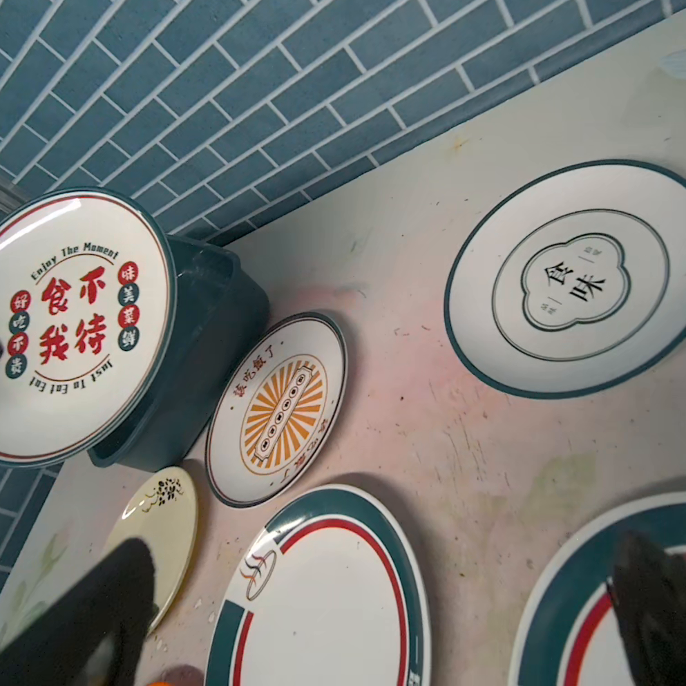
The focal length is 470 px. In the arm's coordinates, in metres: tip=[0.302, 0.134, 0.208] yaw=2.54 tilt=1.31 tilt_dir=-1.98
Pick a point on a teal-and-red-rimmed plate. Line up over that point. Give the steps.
Teal-and-red-rimmed plate: at (323, 609)
Where the gripper would land: (632, 679)
Error right in the picture ~ -0.184 m
Error up in the picture ~ 0.051 m
Picture right, in the arm's axes = (cos(yaw), sin(yaw)) = (cos(2.54), sin(2.54)) = (-0.824, 0.566)
Picture up, in the arm's axes = (-sin(yaw), cos(yaw)) = (-0.566, -0.824)
Move = error right * picture right + error up * picture up = -0.184 * (-0.824, 0.566) + 0.051 * (-0.566, -0.824) = (0.123, -0.146) m
Goal = tip + move = (0.302, 0.134) + (0.123, -0.146) = (0.425, -0.012) m
Length of the move = sqrt(0.123**2 + (-0.146)**2) = 0.191 m
Already lined up (within 0.02 m)? 0.191 >= 0.02, so no
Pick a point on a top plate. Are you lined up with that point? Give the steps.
Top plate: at (65, 284)
Where the gripper would land: (632, 679)
Error right in the picture ~ -0.279 m
Error up in the picture ~ 0.230 m
Picture right, in the arm's axes = (cos(yaw), sin(yaw)) = (cos(2.54), sin(2.54)) = (-0.824, 0.566)
Picture up, in the arm's axes = (-sin(yaw), cos(yaw)) = (-0.566, -0.824)
Move = error right * picture right + error up * picture up = -0.279 * (-0.824, 0.566) + 0.230 * (-0.566, -0.824) = (0.100, -0.347) m
Goal = tip + move = (0.302, 0.134) + (0.100, -0.347) = (0.402, -0.213) m
Length of the move = sqrt(0.100**2 + (-0.347)**2) = 0.361 m
Lined up (within 0.02 m)? 0.361 >= 0.02, so no
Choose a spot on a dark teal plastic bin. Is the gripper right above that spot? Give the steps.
Dark teal plastic bin: at (222, 307)
Where the gripper would land: (632, 679)
Error right in the picture ~ -0.279 m
Error up in the picture ~ 0.308 m
Picture right, in the arm's axes = (cos(yaw), sin(yaw)) = (cos(2.54), sin(2.54)) = (-0.824, 0.566)
Picture up, in the arm's axes = (-sin(yaw), cos(yaw)) = (-0.566, -0.824)
Move = error right * picture right + error up * picture up = -0.279 * (-0.824, 0.566) + 0.308 * (-0.566, -0.824) = (0.056, -0.412) m
Goal = tip + move = (0.302, 0.134) + (0.056, -0.412) = (0.358, -0.278) m
Length of the move = sqrt(0.056**2 + (-0.412)**2) = 0.416 m
Lined up (within 0.02 m)? 0.416 >= 0.02, so no
